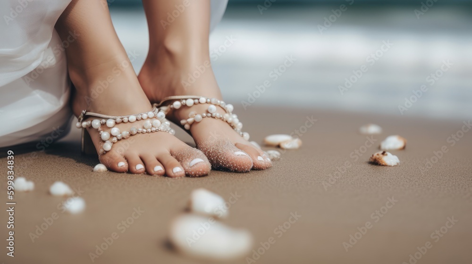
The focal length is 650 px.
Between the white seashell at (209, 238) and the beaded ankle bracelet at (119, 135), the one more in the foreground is the white seashell.
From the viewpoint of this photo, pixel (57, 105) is 0.75 m away.
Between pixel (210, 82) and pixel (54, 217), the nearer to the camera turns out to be pixel (54, 217).
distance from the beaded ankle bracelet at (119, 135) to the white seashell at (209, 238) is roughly 0.22 m
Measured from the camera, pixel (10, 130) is 0.72 m away.
